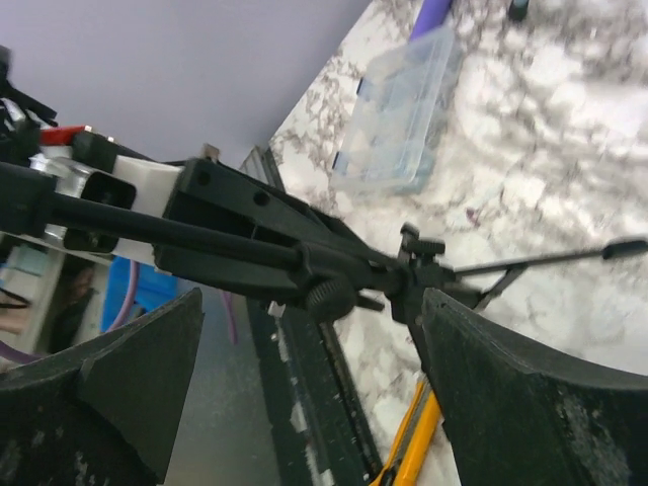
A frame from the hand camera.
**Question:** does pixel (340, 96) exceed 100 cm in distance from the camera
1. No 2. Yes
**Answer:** 1. No

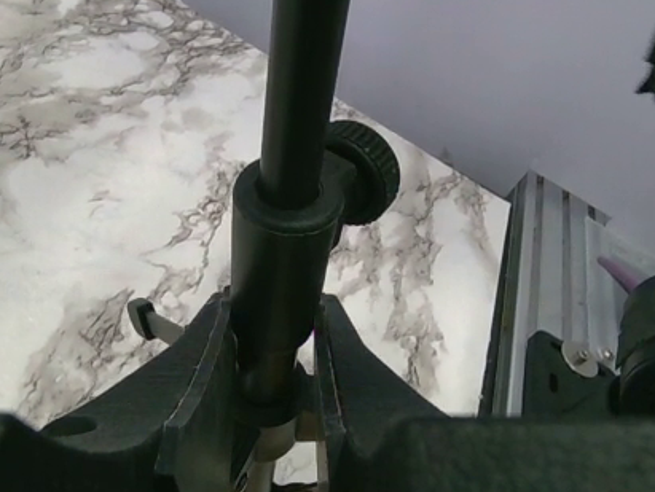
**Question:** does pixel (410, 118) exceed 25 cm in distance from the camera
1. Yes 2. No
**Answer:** 1. Yes

